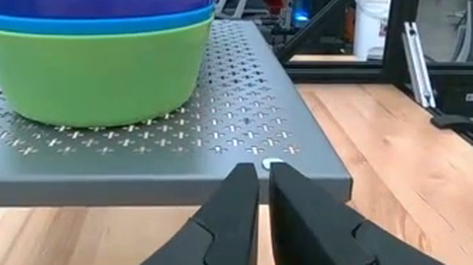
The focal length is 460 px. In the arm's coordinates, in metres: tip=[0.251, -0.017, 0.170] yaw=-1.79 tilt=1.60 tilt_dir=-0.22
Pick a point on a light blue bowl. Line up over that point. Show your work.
Light blue bowl: pixel (87, 23)
Spot straight below the gripper: below the image
Error right in the image: about -0.065 m
Error up in the image: about 0.081 m
Image right, in the arm's axes = (cos(yaw), sin(yaw)) = (cos(-1.79), sin(-1.79)) = (-0.217, -0.976)
Image up, in the arm's axes = (-sin(yaw), cos(yaw)) = (0.976, -0.217)
Move = error right * image right + error up * image up = -0.065 * (-0.217, -0.976) + 0.081 * (0.976, -0.217) = (0.093, 0.046) m
Goal = tip + move = (0.251, -0.017) + (0.093, 0.046) = (0.344, 0.029) m
Length of the move = sqrt(0.093^2 + 0.046^2) = 0.104 m
Lined up before moving (within 0.02 m)? 0.104 >= 0.02, so no
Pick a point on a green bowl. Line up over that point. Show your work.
Green bowl: pixel (101, 75)
Spot straight below the gripper: below the image
Error right in the image: about -0.063 m
Error up in the image: about 0.088 m
Image right, in the arm's axes = (cos(yaw), sin(yaw)) = (cos(-1.79), sin(-1.79)) = (-0.217, -0.976)
Image up, in the arm's axes = (-sin(yaw), cos(yaw)) = (0.976, -0.217)
Move = error right * image right + error up * image up = -0.063 * (-0.217, -0.976) + 0.088 * (0.976, -0.217) = (0.100, 0.042) m
Goal = tip + move = (0.251, -0.017) + (0.100, 0.042) = (0.351, 0.025) m
Length of the move = sqrt(0.100^2 + 0.042^2) = 0.108 m
Lined up before moving (within 0.02 m)? 0.108 >= 0.02, so no
